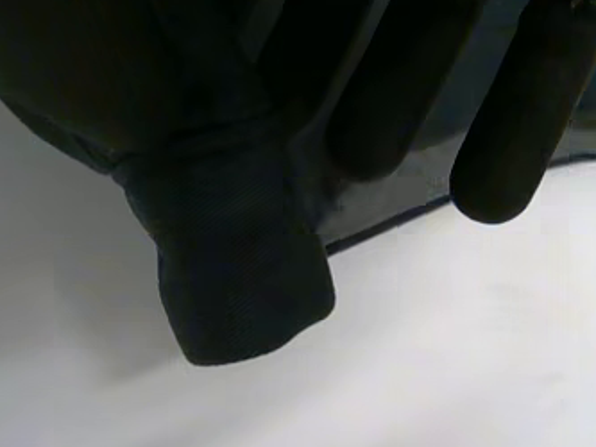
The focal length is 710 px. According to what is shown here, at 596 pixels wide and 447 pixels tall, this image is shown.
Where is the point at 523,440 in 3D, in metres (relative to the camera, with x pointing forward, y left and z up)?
(0.267, -0.084, -0.081)

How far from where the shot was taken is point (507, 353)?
0.270 meters

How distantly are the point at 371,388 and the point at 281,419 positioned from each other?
35 millimetres

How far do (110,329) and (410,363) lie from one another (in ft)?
0.346

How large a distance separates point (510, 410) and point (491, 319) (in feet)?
0.113

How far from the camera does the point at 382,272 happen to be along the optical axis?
0.807 ft

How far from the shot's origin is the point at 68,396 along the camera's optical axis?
19.0 cm

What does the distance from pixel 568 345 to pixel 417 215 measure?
89mm

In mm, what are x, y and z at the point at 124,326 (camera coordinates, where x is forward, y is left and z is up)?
(199, 49, -29)

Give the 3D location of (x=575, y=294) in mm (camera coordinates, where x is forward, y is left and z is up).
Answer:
(294, -114, -29)

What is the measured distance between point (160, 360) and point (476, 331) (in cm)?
12.2

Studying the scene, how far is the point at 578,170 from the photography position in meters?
0.307

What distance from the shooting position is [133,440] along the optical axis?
0.643 ft

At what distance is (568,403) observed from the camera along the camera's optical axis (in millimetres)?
282

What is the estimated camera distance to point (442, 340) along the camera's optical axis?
25.5 centimetres

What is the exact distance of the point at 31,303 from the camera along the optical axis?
18.8 centimetres

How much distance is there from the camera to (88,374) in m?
0.193

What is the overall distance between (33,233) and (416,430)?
14.1cm
